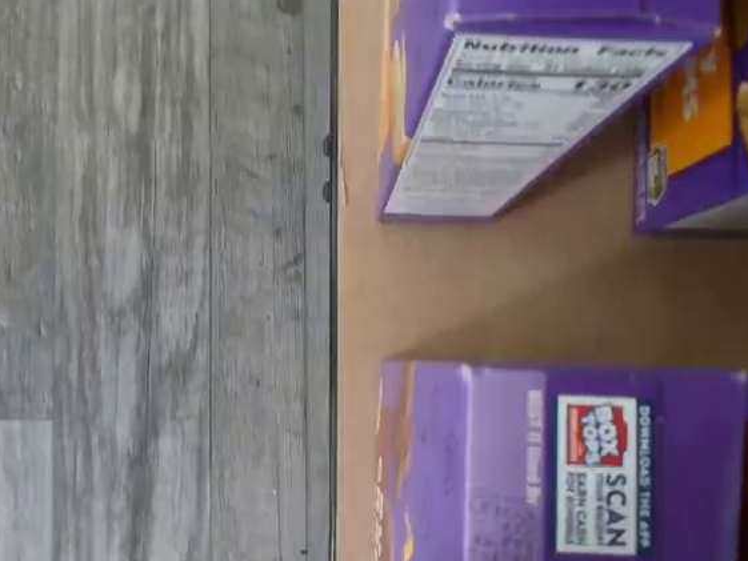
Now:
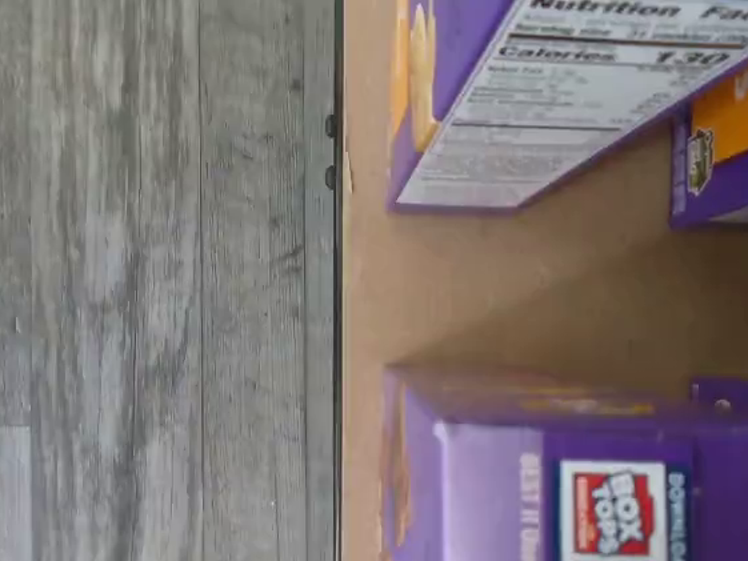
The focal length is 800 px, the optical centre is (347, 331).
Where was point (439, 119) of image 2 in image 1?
[410, 136]
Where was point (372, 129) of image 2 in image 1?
[364, 148]
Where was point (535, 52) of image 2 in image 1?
[476, 82]
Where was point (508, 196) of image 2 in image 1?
[483, 206]
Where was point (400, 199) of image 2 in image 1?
[387, 209]
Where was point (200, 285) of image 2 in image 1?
[209, 291]
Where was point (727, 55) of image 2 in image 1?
[629, 83]
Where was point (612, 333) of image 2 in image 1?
[581, 331]
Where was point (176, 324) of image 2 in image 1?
[187, 327]
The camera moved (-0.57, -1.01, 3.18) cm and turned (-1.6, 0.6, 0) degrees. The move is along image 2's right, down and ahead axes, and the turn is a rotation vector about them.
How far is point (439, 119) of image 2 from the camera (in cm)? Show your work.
Match in image 1: (410, 136)
Lens distortion: small
Without the rotation = (410, 136) rotated by (1.6, -0.6, 0) degrees = (402, 112)
Shift in x = 402 - 439 = -37 px
Pixels from centre = 402 - 347 = 55 px
Depth = (focal length · move right - pixels from centre · move ahead) / shift = (800 · (-0.57) - 55 · 3.18) / (-37) = (-456 - 174.9) / (-37) = -630.9 / (-37) = 17.1 cm
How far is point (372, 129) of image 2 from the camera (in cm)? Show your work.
Match in image 1: (364, 148)
Lens distortion: small
Without the rotation = (364, 148) rotated by (1.6, -0.6, 0) degrees = (356, 124)
Shift in x = 356 - 372 = -16 px
Pixels from centre = 356 - 347 = 9 px
Depth = (focal length · move right - pixels from centre · move ahead) / shift = (800 · (-0.57) - 9 · 3.18) / (-16) = (-456 - 28.62) / (-16) = -484.62 / (-16) = 30.3 cm
